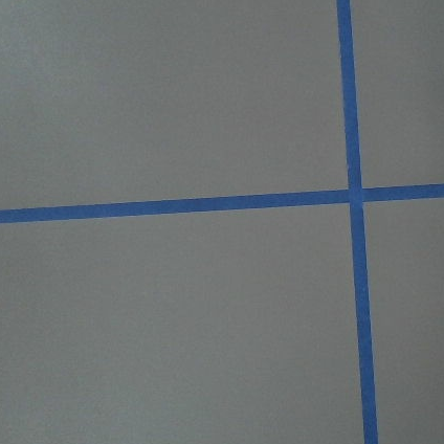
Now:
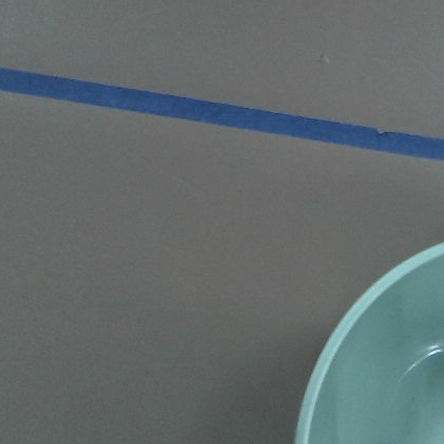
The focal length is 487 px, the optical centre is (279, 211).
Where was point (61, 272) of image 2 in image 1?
out of view
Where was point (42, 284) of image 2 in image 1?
out of view
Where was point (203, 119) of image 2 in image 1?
out of view
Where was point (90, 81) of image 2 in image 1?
out of view
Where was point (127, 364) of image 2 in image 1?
out of view
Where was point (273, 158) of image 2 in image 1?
out of view
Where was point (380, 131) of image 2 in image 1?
out of view
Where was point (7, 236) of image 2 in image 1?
out of view
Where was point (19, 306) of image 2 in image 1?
out of view
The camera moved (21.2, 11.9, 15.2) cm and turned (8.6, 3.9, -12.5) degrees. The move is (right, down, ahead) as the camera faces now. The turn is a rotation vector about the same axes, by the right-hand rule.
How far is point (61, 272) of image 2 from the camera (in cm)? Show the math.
Same point in image 1: out of view, so can't triangulate
Depth: about 19.2 cm
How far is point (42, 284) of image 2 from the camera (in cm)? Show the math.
Same point in image 1: out of view, so can't triangulate
Depth: about 19.1 cm
